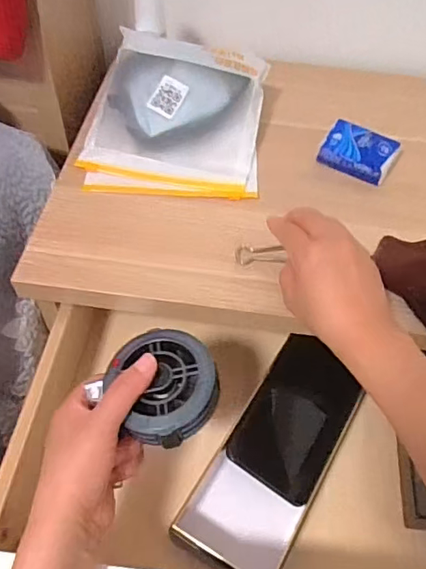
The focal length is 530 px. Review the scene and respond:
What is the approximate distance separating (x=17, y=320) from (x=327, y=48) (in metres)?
0.510

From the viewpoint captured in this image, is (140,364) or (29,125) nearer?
(140,364)

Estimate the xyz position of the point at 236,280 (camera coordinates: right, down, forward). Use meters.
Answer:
(0.021, -0.004, 0.478)

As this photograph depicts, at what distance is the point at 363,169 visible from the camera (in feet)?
1.776

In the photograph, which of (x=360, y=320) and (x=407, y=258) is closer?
(x=360, y=320)

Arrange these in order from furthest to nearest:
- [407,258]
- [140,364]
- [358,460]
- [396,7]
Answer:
[396,7], [358,460], [407,258], [140,364]

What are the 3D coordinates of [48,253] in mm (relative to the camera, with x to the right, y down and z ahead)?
(-149, -28, 484)

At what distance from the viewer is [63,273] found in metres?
0.471

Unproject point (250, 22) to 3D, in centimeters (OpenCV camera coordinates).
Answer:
(4.9, -34.1, 69.5)

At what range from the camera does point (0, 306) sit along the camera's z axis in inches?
19.56

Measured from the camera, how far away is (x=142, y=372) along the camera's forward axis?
0.372 meters

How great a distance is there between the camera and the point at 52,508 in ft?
1.082

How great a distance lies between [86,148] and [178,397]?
0.991 feet

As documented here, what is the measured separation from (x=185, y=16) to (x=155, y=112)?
231 millimetres

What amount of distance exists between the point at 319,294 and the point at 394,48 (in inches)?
16.74

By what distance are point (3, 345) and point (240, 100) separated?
34.4 cm

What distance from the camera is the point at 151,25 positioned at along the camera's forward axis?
56.9cm

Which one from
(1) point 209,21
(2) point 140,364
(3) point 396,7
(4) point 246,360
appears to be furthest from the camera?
(1) point 209,21

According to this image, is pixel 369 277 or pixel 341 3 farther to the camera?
pixel 341 3

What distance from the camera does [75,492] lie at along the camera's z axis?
33.5cm

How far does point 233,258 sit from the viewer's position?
48.9cm

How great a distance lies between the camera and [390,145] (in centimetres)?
55.3

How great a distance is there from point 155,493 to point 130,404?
0.473ft
